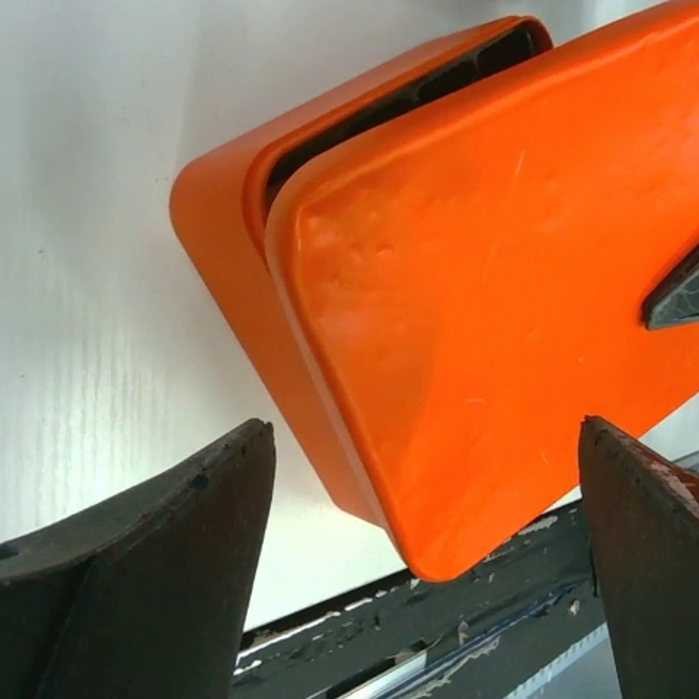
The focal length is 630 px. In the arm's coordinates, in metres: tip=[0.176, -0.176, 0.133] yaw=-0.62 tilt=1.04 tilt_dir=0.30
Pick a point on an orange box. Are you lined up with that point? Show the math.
Orange box: pixel (437, 232)
Going straight down, the gripper lands at: (183, 372)
Error right in the picture ≈ 0.025 m
Error up in the picture ≈ 0.048 m
Picture right, in the arm's axes = (cos(yaw), sin(yaw)) = (cos(-0.62), sin(-0.62)) = (0.814, -0.581)
Picture up, in the arm's axes = (-sin(yaw), cos(yaw)) = (0.581, 0.814)
Move = error right * picture right + error up * picture up = 0.025 * (0.814, -0.581) + 0.048 * (0.581, 0.814) = (0.048, 0.025) m
Goal = tip + move = (0.176, -0.176) + (0.048, 0.025) = (0.224, -0.151) m
Distance to move = sqrt(0.048^2 + 0.025^2) = 0.054 m
Lined up (within 0.02 m)? 0.054 >= 0.02, so no
